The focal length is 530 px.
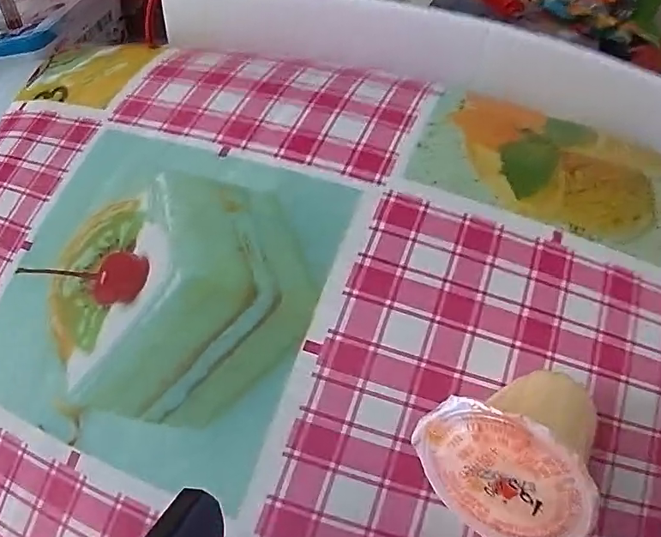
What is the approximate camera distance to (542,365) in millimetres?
150

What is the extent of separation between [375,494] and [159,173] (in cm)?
13.7

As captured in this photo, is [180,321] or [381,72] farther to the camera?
[381,72]

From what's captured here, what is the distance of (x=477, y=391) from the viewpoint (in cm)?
14.7

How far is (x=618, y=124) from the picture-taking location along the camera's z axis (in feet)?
0.712

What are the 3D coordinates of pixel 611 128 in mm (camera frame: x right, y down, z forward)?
(129, -71, 219)

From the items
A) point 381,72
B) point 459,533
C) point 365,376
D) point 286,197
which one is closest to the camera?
point 459,533

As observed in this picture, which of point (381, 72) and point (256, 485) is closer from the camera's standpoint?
point (256, 485)

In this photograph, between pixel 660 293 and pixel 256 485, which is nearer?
pixel 256 485

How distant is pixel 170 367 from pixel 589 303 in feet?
0.446

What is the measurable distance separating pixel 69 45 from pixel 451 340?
0.371 meters

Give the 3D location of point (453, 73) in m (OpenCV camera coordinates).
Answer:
(0.055, -0.094, 0.235)

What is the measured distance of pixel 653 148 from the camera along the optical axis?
215 millimetres

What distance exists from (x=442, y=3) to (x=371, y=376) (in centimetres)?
29.5

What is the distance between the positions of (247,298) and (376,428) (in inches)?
2.25

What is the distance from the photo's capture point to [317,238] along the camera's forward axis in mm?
174

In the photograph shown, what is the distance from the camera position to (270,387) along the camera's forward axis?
0.151m

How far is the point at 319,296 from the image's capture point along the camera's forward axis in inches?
6.46

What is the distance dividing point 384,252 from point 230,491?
0.088m

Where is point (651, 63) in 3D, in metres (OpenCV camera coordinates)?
(0.218, -0.157, 0.306)

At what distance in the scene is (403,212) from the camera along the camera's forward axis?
0.177 m

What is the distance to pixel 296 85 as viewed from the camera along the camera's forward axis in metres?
0.214

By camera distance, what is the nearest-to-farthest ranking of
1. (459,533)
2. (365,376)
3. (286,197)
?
1. (459,533)
2. (365,376)
3. (286,197)
